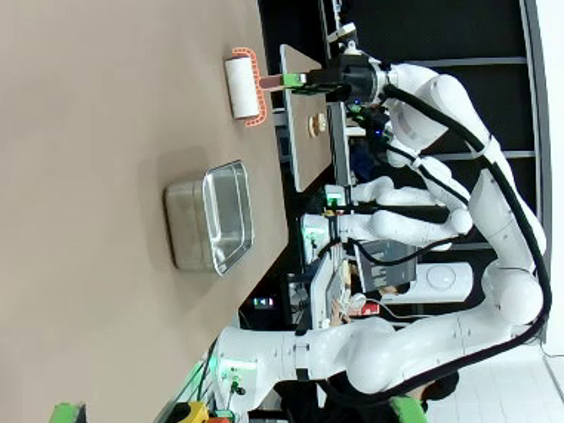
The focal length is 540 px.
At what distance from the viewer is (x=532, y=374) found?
12.529 ft

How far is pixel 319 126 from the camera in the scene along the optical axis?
9.140 ft

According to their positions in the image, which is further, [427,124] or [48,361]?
[427,124]

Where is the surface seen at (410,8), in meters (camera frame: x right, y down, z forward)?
(1.143, -1.788, 4.414)

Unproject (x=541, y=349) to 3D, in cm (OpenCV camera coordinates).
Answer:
(226.7, 113.5, 418.7)

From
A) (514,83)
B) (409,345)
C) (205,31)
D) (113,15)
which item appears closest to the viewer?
(113,15)

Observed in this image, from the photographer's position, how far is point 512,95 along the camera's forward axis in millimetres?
4306

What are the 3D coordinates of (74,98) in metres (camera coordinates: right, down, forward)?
(-0.182, -0.104, 0.448)

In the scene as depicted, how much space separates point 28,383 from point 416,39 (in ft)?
15.158

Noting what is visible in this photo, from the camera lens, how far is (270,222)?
1119 millimetres

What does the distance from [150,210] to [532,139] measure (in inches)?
175.40

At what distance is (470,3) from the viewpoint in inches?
167.78

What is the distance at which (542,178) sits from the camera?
414.7 cm

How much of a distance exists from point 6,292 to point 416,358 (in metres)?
0.890

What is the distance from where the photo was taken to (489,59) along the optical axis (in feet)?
14.014

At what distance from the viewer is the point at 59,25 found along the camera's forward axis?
428mm

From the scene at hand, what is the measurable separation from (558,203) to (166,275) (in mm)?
4198

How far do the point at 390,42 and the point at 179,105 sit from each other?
4205mm

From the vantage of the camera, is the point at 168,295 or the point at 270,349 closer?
the point at 168,295

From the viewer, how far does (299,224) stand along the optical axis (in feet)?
7.235

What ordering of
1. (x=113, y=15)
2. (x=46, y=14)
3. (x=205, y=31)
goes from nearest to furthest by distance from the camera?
(x=46, y=14)
(x=113, y=15)
(x=205, y=31)

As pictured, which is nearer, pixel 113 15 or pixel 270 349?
pixel 113 15

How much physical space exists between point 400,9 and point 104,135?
446.3 cm
